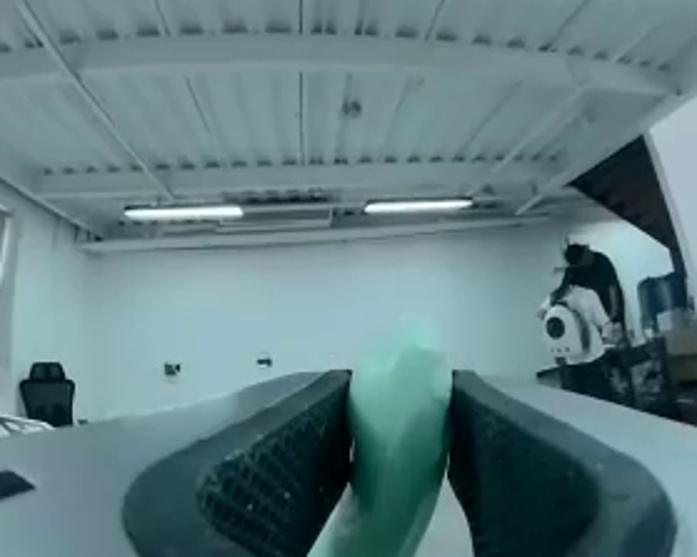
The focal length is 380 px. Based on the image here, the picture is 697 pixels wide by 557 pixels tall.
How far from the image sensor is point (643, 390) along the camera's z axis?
2.864 meters

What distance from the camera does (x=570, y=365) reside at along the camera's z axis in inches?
115.77

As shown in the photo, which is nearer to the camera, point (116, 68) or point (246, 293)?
point (116, 68)

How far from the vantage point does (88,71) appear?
1671mm

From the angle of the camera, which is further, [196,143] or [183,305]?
[183,305]

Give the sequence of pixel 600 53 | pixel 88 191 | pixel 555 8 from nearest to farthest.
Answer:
1. pixel 555 8
2. pixel 600 53
3. pixel 88 191

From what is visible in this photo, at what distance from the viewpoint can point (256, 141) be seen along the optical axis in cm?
301.5

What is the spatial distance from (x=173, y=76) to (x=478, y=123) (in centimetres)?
240.0

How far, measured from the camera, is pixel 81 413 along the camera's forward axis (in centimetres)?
417.2

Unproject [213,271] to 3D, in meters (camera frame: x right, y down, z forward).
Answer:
(-1.746, -0.064, 4.888)

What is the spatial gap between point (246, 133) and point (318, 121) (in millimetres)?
613

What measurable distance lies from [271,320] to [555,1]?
14.628 feet

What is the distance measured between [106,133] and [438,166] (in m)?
3.036

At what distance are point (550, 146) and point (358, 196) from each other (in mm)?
2197

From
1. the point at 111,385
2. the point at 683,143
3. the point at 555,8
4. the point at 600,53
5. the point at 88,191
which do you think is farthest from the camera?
the point at 111,385

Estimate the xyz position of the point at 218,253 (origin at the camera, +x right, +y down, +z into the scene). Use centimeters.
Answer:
(-169.9, -29.2, 491.5)

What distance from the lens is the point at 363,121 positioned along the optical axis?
280.2cm

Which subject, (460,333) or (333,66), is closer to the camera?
(333,66)

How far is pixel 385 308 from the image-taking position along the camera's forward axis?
500.4 cm

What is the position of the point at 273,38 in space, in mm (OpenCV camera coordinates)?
(-435, -1259, 1764)

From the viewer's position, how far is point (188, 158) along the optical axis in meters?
3.219

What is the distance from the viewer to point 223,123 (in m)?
2.692

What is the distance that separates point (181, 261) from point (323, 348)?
7.062 ft
